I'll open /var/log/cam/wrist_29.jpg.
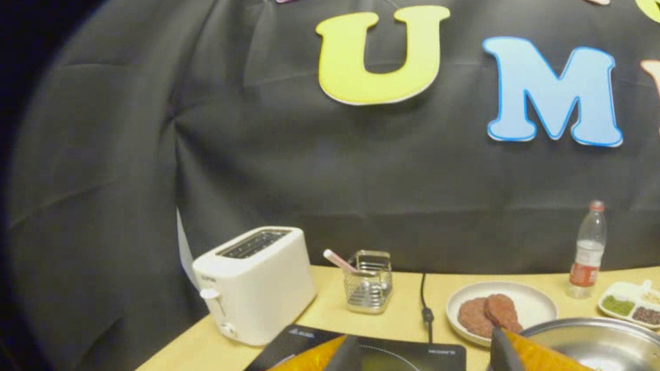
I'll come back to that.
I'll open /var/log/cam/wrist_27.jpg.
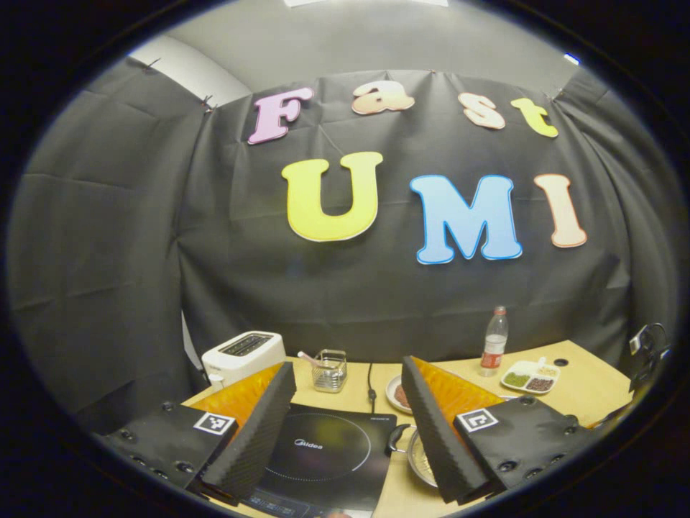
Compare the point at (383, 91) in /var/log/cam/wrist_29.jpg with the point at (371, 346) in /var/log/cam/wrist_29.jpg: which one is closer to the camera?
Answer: the point at (371, 346) in /var/log/cam/wrist_29.jpg
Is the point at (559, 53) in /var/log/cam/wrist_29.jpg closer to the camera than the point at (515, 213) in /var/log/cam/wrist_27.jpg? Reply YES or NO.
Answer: YES
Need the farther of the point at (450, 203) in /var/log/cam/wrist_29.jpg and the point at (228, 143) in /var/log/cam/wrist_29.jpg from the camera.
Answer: the point at (228, 143) in /var/log/cam/wrist_29.jpg
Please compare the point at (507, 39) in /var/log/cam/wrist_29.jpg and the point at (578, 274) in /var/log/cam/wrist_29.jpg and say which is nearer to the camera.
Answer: the point at (578, 274) in /var/log/cam/wrist_29.jpg
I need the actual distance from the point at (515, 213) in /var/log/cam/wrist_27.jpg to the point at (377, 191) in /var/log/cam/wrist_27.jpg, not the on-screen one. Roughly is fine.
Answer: 0.47 m
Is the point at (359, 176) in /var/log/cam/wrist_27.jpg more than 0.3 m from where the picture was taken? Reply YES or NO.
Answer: YES
